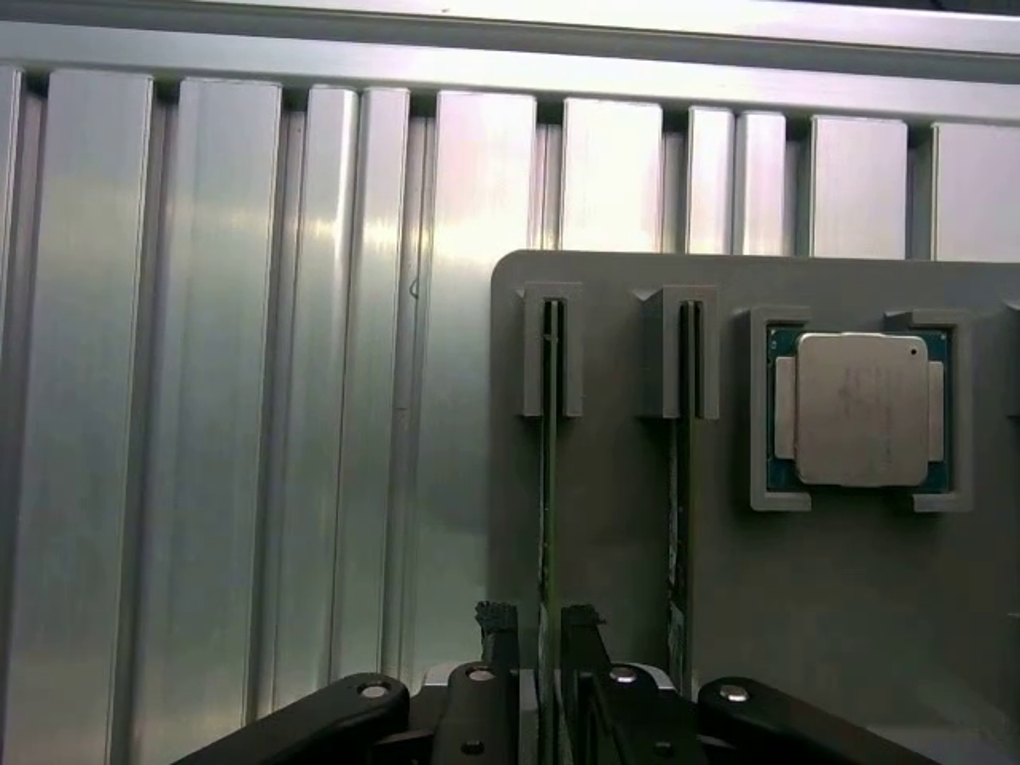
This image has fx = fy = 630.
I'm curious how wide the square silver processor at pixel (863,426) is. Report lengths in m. 0.039m
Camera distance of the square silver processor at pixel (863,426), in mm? 174mm
